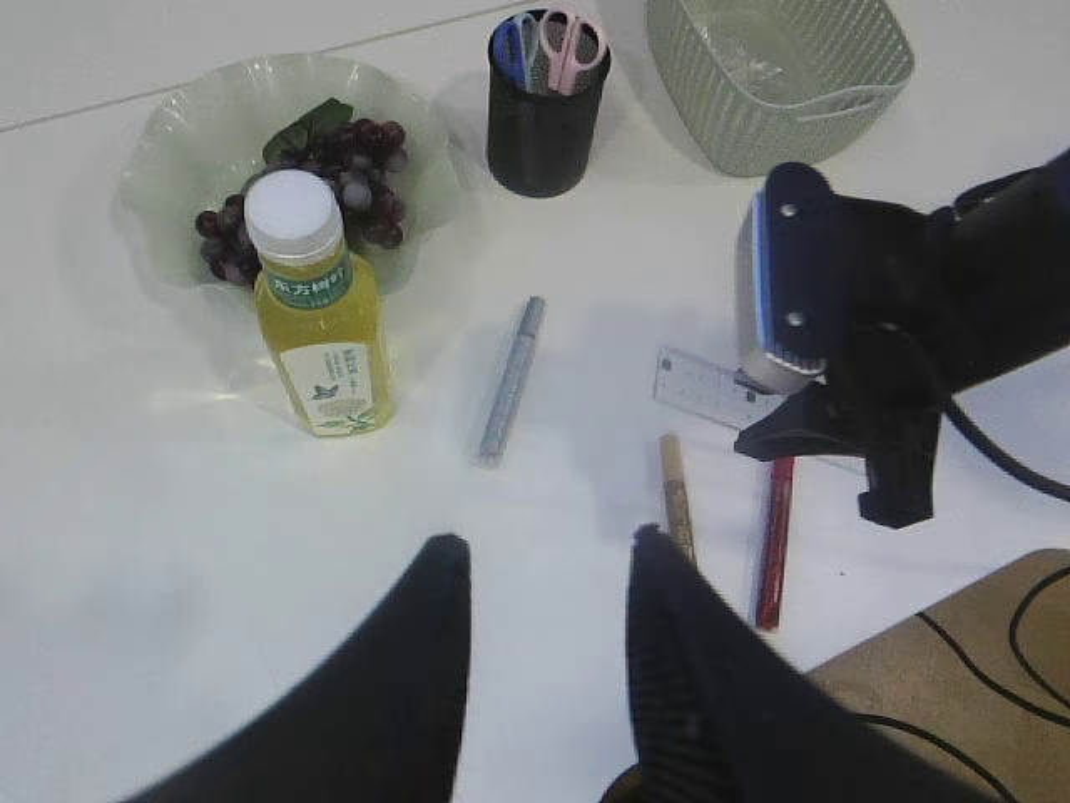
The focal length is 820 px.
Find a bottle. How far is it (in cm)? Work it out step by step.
Position in the image: (318, 291)
Opposite edges: (257, 310), (377, 294)
Size in pixels = sqrt((377 - 257)^2 + (310 - 294)^2) = 121 px
Physical size: about 5.9 cm
Depth = focal length * physical size / size in pixels = 820 * 5.9 / 121 = 40.0 cm
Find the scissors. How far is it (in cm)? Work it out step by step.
Position in the image: (565, 66)
Opposite edges: (547, 54), (605, 43)
Size in pixels = sqrt((605 - 547)^2 + (54 - 43)^2) = 59 px
Physical size: about 3.9 cm
Depth = focal length * physical size / size in pixels = 820 * 3.9 / 59 = 54.2 cm
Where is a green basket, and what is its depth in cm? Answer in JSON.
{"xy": [774, 82], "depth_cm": 68.4}
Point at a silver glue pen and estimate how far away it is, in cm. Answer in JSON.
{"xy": [507, 400], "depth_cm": 53.9}
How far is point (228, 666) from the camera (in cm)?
46.4
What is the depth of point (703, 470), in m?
0.54
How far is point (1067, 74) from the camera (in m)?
0.74
